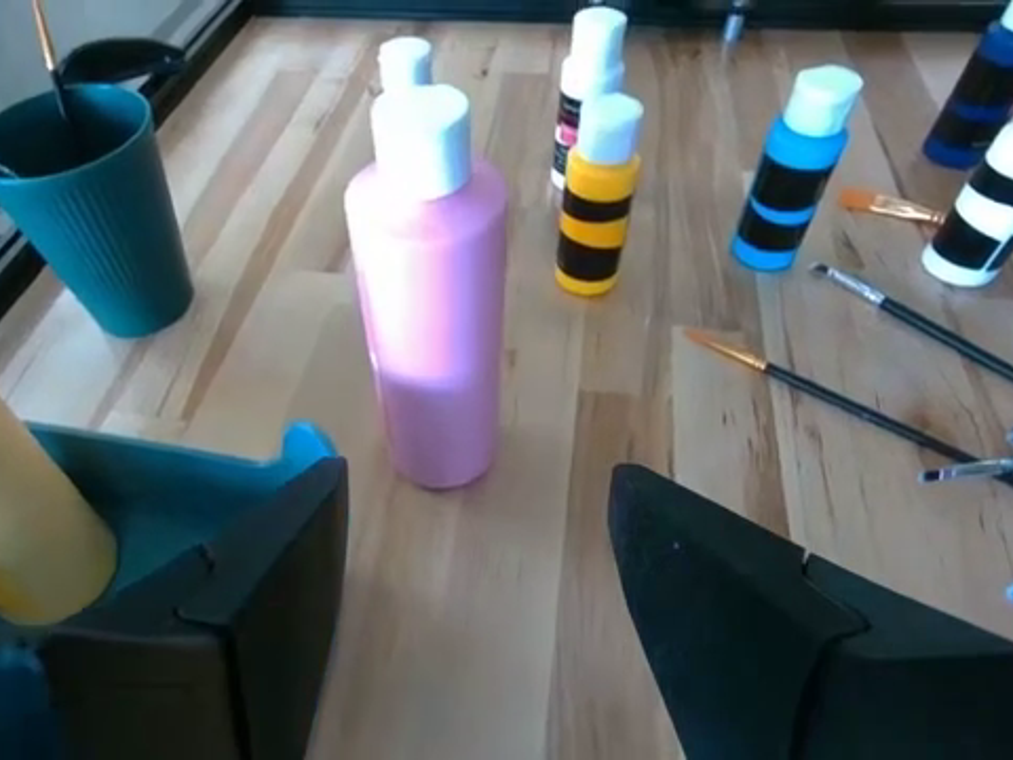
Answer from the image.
- What length does the teal cup at <85, 199> have? Reply in plain English.
- The estimated length of the teal cup at <85, 199> is 11.8 cm.
- Let me know the depth of the tall pink squeeze bottle at <427, 199>. Reply in plain English.
- Judging by eye, the tall pink squeeze bottle at <427, 199> is 19.2 cm from the camera.
- For a 7 cm opening, is the tall pink squeeze bottle at <427, 199> narrow enough?
- Yes.
- For a 10 cm opening, is the teal cup at <85, 199> narrow enough?
- Yes.
- What's the camera depth reading for the teal cup at <85, 199>? Reply in plain English.
- From the viewpoint of this photo, the teal cup at <85, 199> is 29.1 cm away.
